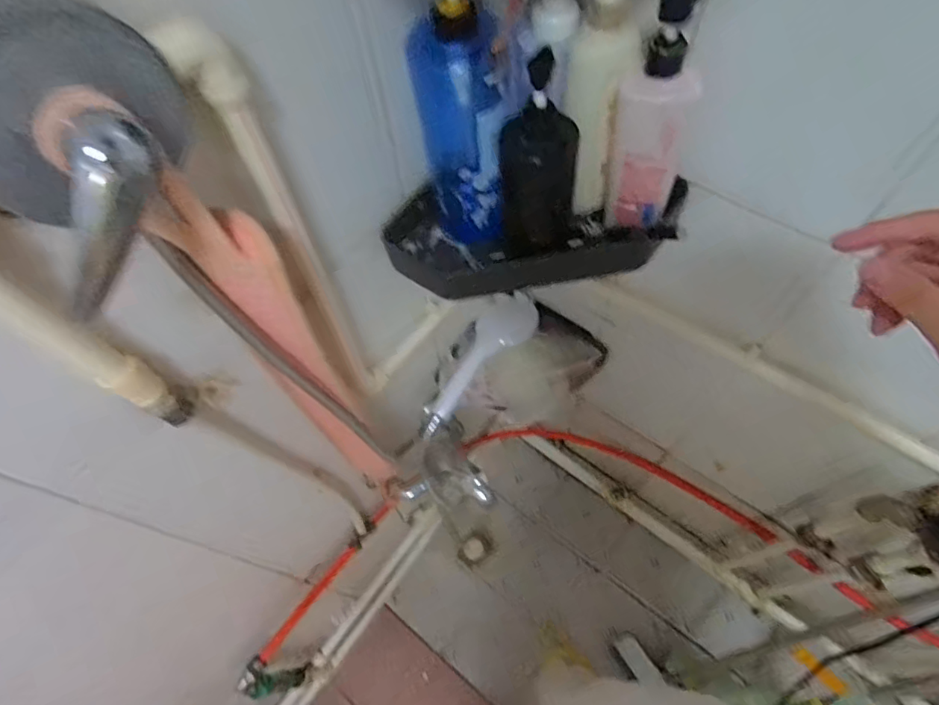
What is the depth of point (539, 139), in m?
0.465
